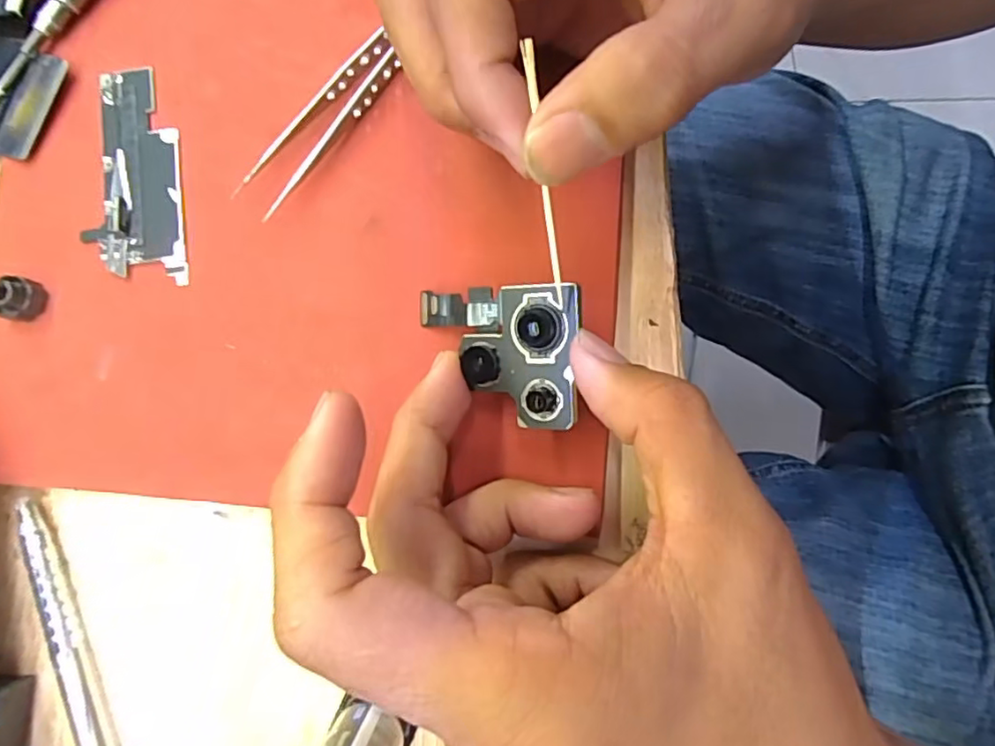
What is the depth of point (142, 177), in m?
0.188
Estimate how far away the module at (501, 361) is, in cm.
17.1
